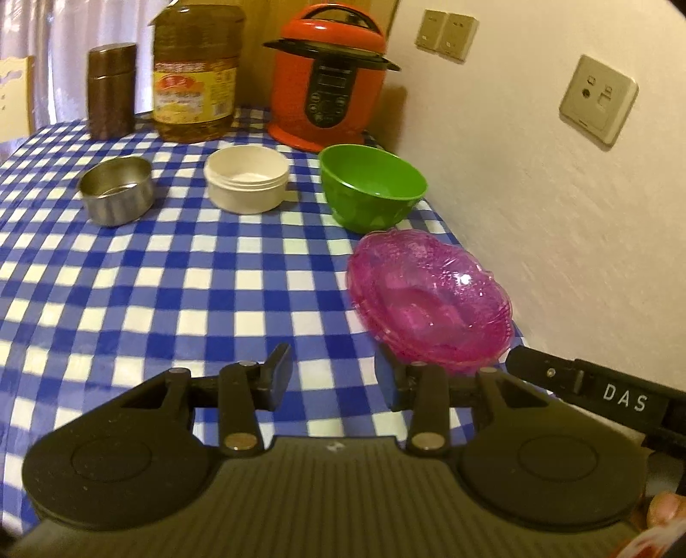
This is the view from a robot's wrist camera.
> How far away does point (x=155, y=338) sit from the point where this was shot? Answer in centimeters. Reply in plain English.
Depth: 25.4 cm.
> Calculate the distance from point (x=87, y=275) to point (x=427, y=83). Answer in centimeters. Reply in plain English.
The distance is about 62.8 cm.
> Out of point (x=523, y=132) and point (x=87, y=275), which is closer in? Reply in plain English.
Point (x=87, y=275) is nearer.
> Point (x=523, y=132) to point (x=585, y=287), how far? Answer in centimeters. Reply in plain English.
Approximately 21.3 cm.
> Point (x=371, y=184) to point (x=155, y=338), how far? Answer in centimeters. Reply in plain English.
Best guess: 36.7 cm.
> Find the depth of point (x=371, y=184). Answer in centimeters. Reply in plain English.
Maybe 47.7 cm.
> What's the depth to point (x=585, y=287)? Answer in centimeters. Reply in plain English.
It's roughly 27.6 cm from the lens.
